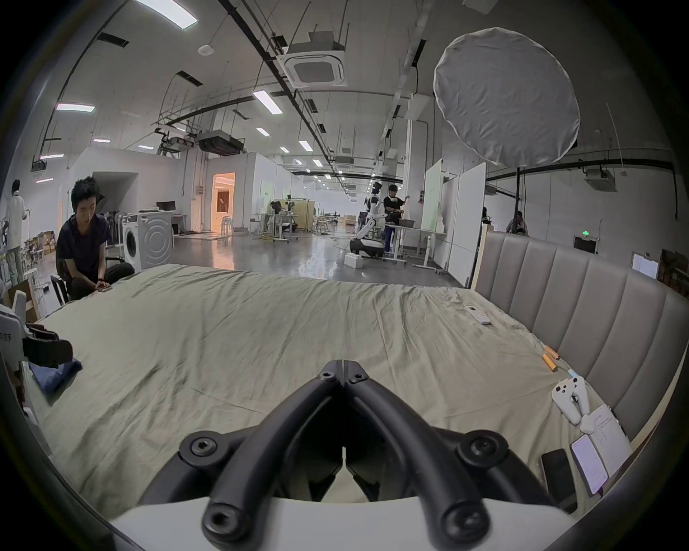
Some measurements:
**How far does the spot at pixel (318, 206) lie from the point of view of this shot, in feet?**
22.5 feet

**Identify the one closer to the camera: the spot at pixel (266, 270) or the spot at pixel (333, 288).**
the spot at pixel (333, 288)

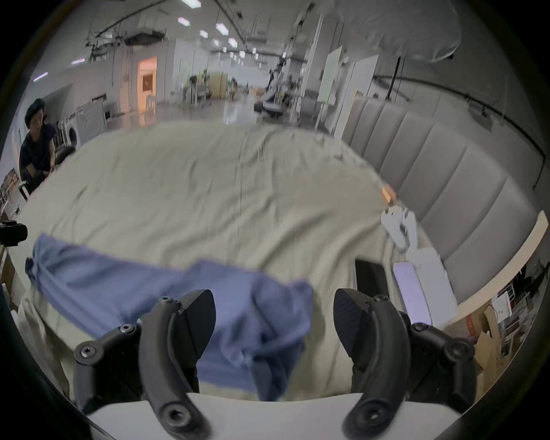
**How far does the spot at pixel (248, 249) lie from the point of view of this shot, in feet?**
0.9 feet

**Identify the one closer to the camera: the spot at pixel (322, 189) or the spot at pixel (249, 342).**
the spot at pixel (249, 342)

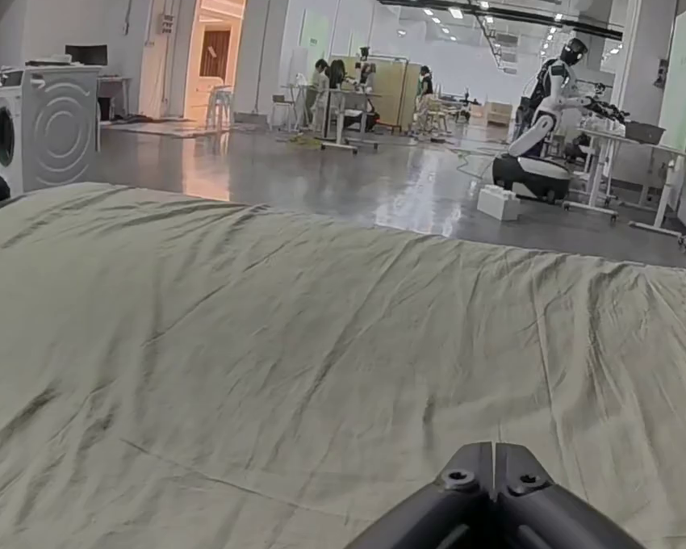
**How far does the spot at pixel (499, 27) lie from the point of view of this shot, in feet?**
20.2 feet

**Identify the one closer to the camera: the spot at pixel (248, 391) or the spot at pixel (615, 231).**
the spot at pixel (248, 391)

